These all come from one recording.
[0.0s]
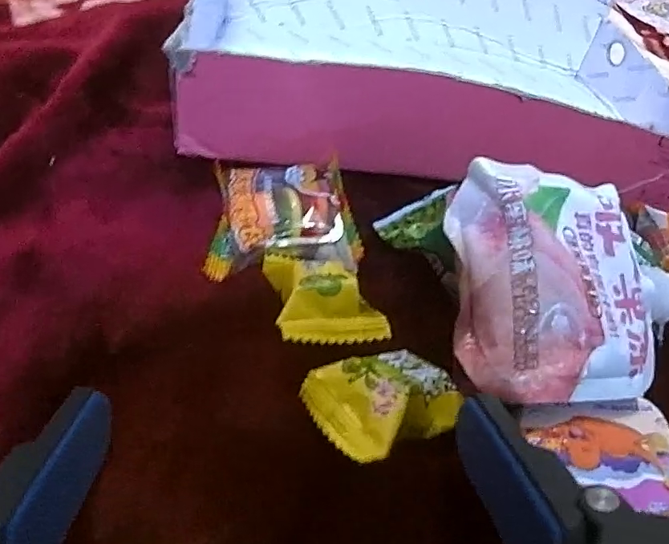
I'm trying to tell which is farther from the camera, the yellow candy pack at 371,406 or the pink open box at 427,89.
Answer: the pink open box
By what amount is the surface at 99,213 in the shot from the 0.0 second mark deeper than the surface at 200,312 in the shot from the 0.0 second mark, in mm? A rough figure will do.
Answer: ~23 mm
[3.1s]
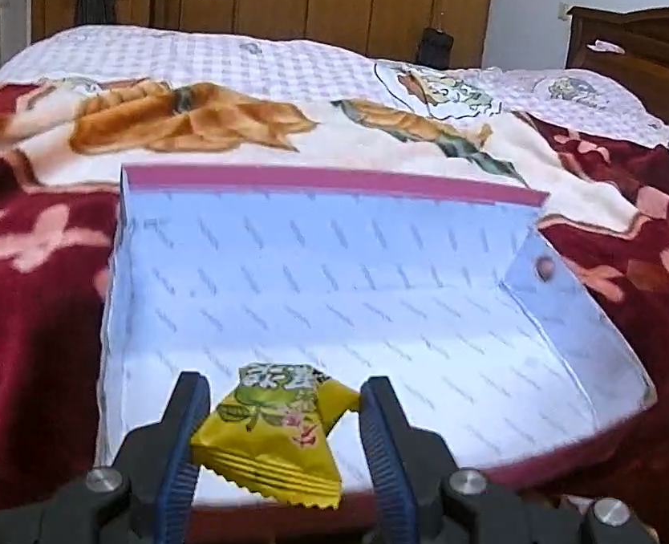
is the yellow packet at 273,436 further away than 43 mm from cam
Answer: yes
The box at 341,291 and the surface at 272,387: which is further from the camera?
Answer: the box at 341,291
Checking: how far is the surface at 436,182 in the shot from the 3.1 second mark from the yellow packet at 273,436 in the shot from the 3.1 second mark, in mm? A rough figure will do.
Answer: ~227 mm
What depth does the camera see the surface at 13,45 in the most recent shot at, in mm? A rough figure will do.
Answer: ~2408 mm
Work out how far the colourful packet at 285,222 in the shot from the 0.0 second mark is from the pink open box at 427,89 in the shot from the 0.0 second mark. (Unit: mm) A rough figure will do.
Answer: ~71 mm
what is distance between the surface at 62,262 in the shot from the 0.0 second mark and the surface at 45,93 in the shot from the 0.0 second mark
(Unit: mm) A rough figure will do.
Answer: ~106 mm
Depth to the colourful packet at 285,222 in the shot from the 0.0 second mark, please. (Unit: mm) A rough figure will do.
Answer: ~164 mm
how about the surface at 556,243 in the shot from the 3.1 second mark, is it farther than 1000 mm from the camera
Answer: no
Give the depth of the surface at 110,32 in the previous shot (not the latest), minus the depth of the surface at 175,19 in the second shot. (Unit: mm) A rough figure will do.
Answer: -2512 mm
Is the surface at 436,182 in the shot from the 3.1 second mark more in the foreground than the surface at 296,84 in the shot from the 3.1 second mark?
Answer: yes
